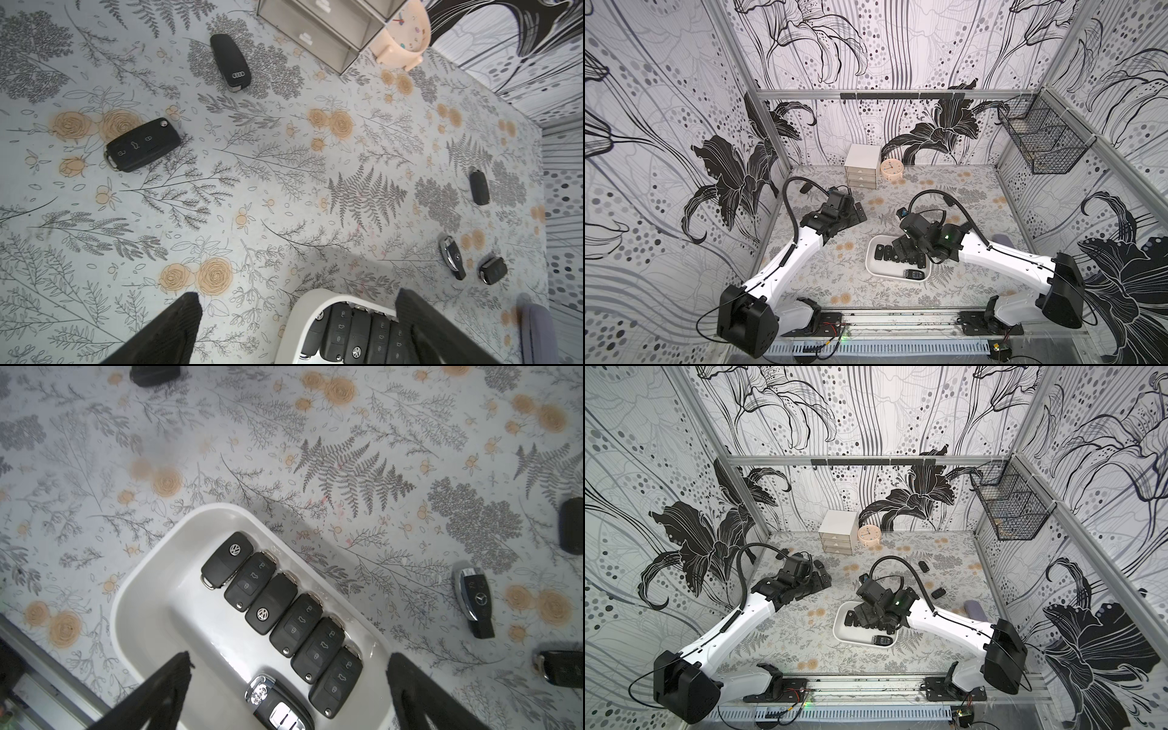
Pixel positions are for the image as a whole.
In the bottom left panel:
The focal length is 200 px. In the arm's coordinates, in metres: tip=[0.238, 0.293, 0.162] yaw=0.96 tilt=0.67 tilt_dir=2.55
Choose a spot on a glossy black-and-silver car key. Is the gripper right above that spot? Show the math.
Glossy black-and-silver car key: pixel (279, 704)
Spot straight below the gripper: (290, 625)
Offset right in the picture ≈ -0.012 m
Offset up in the picture ≈ -0.075 m
Picture right, in the arm's axes = (cos(yaw), sin(yaw)) = (cos(0.96), sin(0.96)) = (0.574, 0.819)
Picture up, in the arm's axes = (-sin(yaw), cos(yaw)) = (-0.819, 0.574)
Move = offset right × picture right + offset up × picture up = -0.012 × (0.574, 0.819) + (-0.075) × (-0.819, 0.574) = (0.055, -0.053) m
New position = tip + move = (0.238, 0.293) + (0.055, -0.053) = (0.293, 0.240) m
Distance to move = √(0.055² + (-0.053)²) = 0.076 m
Lined up (within 0.02 m)? 0.076 ≥ 0.02, so no
